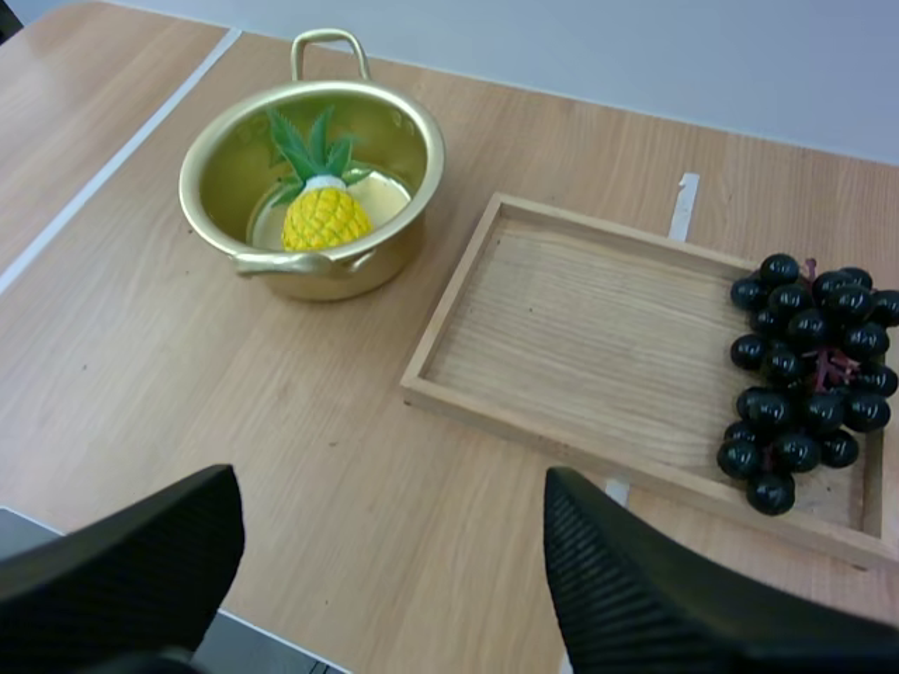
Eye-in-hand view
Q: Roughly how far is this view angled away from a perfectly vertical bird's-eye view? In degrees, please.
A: Around 30°.
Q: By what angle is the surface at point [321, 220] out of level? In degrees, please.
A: Around 3°.
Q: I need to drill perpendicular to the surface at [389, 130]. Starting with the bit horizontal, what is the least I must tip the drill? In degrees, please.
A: Around 7°.
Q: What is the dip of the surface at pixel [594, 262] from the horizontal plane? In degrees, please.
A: Around 0°.
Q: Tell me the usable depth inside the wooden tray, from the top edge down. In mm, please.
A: Around 15 mm.
